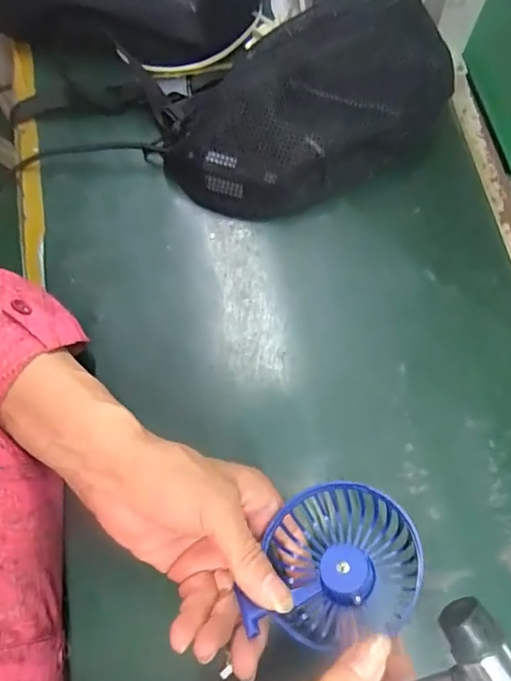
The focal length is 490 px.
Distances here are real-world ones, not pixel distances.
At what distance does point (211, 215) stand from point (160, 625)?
32.7 centimetres

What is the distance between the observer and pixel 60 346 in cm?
32.8

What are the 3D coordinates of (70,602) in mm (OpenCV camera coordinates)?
(-124, 179, 337)

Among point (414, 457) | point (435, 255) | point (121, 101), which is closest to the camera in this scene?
point (414, 457)

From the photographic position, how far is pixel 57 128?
47.7 cm

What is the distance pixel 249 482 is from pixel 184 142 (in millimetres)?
289

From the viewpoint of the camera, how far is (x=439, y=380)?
38.4cm

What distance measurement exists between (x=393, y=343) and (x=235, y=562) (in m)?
0.218

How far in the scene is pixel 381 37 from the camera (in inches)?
15.37

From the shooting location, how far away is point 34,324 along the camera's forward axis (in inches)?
13.06

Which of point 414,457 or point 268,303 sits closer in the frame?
point 414,457

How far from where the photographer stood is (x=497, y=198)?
0.437m

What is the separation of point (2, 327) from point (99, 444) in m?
0.105

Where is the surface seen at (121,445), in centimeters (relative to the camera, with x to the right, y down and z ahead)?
(-7.4, 5.9, 27.7)

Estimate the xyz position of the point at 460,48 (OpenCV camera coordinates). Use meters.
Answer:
(0.199, -0.280, 0.476)

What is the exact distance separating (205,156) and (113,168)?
0.091 m

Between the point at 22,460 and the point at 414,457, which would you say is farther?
the point at 414,457

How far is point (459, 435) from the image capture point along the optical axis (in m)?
0.364

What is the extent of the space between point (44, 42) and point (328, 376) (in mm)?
420

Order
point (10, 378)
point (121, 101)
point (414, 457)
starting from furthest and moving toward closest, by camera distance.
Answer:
point (121, 101) → point (414, 457) → point (10, 378)

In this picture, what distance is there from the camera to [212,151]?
0.413m

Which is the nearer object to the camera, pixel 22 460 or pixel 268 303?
pixel 22 460

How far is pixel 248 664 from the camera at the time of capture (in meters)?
0.258
